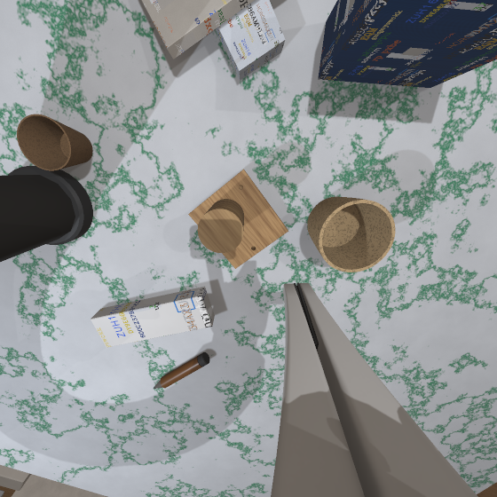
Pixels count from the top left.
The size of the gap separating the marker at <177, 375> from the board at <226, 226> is 15.3 cm.
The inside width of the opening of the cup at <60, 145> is 4.6 cm.
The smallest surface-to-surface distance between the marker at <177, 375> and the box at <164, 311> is 5.7 cm.
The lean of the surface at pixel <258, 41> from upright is 90°.
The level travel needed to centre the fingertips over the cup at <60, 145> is 22.6 cm.
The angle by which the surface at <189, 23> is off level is 20°.
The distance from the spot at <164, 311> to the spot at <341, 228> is 24.9 cm.
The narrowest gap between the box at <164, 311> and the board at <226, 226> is 5.4 cm.
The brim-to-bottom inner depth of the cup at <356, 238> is 5.8 cm.
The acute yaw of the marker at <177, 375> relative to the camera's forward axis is 56°.
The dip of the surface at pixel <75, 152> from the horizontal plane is 80°.
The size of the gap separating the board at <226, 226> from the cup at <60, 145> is 12.0 cm.
